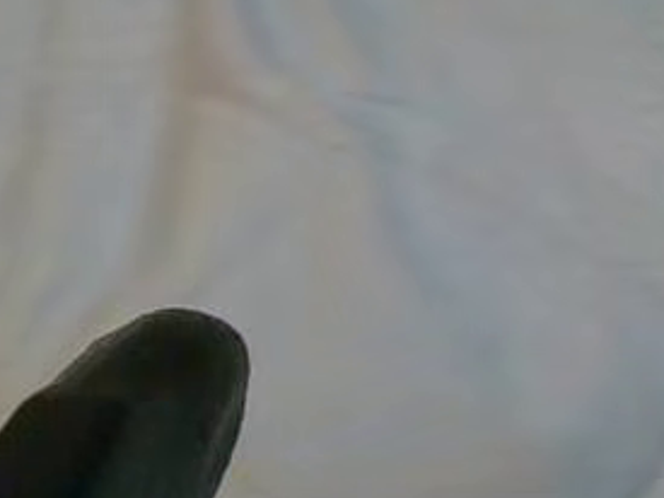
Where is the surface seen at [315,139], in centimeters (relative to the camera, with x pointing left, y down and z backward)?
(0.5, -3.3, -30.6)

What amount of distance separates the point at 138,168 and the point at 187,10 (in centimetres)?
8.8

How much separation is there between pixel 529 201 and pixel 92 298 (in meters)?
0.124

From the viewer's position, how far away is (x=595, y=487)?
0.775ft

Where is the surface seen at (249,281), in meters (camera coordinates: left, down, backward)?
(0.021, 0.009, -0.265)

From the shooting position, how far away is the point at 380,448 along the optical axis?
237mm

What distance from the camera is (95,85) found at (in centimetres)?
32.6

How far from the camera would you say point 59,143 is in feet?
1.002

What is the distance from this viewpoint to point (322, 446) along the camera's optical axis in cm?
23.7

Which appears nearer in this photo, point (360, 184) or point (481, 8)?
point (360, 184)

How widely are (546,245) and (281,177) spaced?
3.13 inches

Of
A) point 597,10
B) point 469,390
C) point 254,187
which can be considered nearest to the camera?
point 469,390

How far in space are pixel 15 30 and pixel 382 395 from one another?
19.2 centimetres

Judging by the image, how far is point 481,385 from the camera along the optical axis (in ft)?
0.809

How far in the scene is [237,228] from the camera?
0.913ft

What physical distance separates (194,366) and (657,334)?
190 mm

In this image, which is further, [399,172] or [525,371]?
[399,172]

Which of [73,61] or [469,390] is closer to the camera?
[469,390]

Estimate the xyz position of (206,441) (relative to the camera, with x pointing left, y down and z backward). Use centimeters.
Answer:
(1.2, 1.8, -9.6)

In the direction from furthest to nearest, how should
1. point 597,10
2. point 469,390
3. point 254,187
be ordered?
point 597,10, point 254,187, point 469,390

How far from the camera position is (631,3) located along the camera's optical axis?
0.367 m

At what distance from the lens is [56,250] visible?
0.274 meters

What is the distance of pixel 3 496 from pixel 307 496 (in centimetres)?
16.8
